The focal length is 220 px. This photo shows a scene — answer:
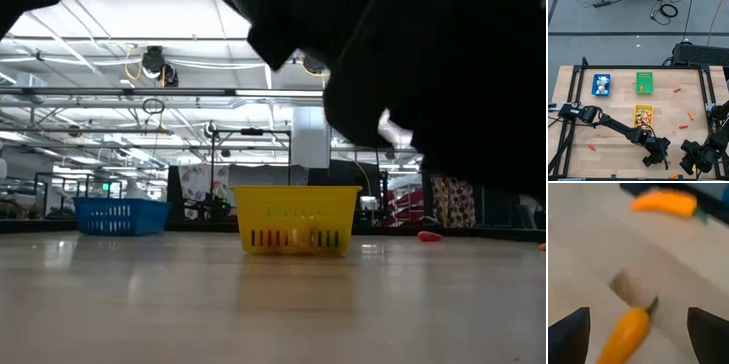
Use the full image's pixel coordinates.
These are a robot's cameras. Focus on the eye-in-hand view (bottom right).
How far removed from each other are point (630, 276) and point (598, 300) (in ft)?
0.089

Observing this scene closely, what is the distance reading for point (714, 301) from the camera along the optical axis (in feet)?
0.456

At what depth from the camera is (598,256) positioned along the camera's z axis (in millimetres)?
162

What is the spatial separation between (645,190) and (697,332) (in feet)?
0.418

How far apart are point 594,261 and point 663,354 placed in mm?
80

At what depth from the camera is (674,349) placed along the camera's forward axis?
0.127 metres

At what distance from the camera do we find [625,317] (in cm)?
12.8

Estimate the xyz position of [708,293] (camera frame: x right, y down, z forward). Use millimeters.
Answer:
(44, 13, 142)

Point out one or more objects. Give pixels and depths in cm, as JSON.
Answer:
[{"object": "orange pepper", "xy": [619, 340], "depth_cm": 12.1}]

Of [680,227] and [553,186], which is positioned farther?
[553,186]

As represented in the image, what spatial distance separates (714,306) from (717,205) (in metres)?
0.081

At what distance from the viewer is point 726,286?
143mm

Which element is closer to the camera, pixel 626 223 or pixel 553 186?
pixel 626 223

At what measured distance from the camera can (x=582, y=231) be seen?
17.5 cm

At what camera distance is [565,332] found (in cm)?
7.4

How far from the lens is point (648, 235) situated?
168 millimetres

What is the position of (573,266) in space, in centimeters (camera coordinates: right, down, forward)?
(-4.8, -0.5, 16.0)
